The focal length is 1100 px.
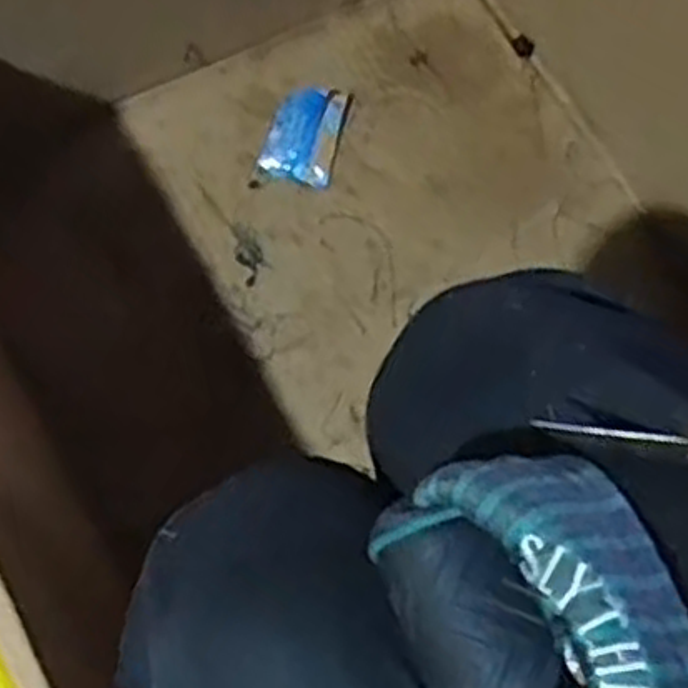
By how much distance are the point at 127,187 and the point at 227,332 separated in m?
0.135

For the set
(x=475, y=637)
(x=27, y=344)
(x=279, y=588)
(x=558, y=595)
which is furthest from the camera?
(x=27, y=344)

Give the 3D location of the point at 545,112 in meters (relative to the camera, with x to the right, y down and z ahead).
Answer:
(0.155, -0.178, 0.851)

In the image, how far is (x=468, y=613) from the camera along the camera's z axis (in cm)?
26.7

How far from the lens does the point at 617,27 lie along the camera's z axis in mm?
742

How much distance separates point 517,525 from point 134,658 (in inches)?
5.60

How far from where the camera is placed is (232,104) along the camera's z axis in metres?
0.838

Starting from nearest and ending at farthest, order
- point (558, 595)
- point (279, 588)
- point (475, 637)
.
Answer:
point (558, 595)
point (475, 637)
point (279, 588)

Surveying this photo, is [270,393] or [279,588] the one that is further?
[270,393]

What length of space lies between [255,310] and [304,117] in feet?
0.505

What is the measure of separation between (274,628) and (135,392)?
1.541ft

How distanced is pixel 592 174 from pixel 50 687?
571 millimetres

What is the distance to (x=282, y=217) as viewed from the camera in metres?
0.809

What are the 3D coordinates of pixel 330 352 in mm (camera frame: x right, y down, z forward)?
(-9, 6, 772)

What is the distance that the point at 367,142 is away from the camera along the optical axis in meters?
0.841

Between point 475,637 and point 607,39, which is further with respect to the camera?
point 607,39

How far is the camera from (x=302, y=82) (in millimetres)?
850

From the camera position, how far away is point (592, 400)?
0.313 metres

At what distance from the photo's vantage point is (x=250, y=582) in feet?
0.994

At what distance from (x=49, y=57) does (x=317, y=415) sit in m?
0.296

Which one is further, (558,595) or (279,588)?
(279,588)

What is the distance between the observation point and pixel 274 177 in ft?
2.678

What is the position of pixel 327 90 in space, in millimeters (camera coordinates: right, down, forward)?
(-12, -190, 833)
